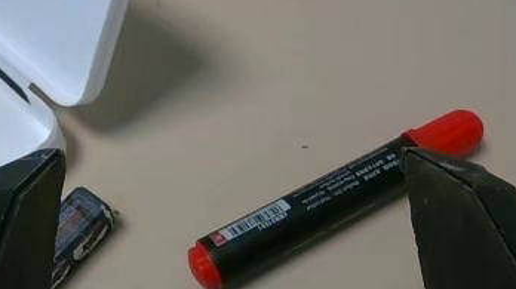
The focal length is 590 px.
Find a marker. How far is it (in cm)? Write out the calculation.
Position in the image: (229, 255)
Opposite edges: (325, 175), (348, 219)
Apparent size = sqrt((348 - 325)^2 + (219 - 175)^2) = 50 px
True size ≈ 1.7 cm
Depth = focal length * true size / apparent size = 590 * 1.7 / 50 = 20.1 cm
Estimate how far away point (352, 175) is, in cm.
20.4
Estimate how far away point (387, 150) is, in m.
0.210
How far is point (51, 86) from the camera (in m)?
0.240
